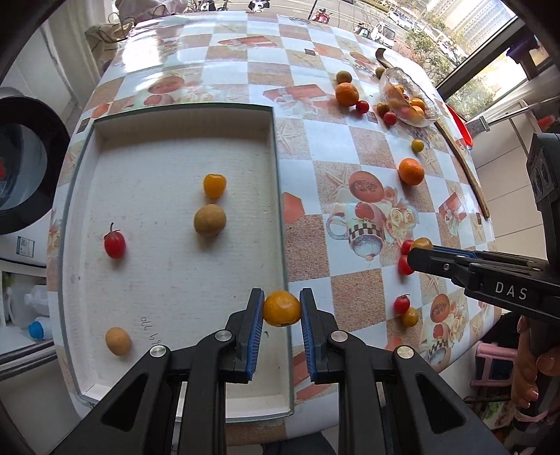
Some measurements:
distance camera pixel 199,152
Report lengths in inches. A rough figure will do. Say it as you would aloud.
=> Eight inches.
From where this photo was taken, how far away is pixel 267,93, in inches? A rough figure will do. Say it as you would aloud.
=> Nine inches.
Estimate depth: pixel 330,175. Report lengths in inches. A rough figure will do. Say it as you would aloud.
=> Nine inches.
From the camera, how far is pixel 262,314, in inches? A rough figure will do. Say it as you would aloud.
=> Four inches.
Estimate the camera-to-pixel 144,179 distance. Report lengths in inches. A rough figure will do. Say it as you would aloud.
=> Seven inches.
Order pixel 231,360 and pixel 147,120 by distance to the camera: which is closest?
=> Pixel 231,360.
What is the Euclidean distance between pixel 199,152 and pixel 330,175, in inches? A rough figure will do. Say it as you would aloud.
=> Six inches.
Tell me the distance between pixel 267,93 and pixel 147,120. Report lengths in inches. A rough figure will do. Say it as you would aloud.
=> Six inches.
